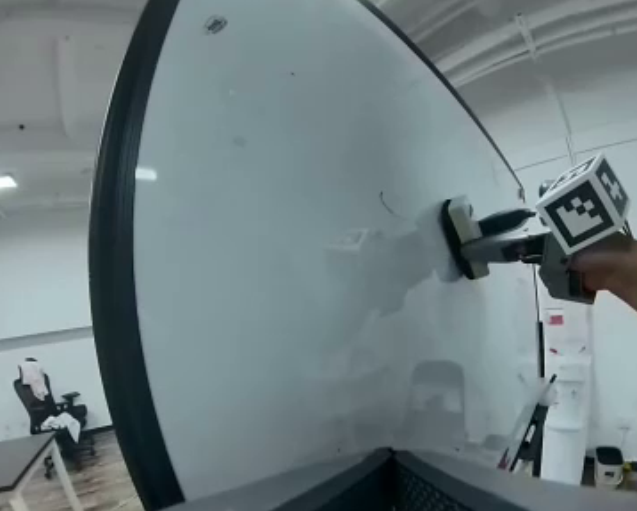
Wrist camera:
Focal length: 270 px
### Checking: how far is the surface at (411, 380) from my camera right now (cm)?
23.5cm

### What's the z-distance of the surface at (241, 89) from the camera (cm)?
18.6cm

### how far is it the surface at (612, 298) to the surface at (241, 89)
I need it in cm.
199.1cm

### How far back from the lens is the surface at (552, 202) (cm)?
20.2cm

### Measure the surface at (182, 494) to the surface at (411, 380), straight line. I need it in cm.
21.5cm

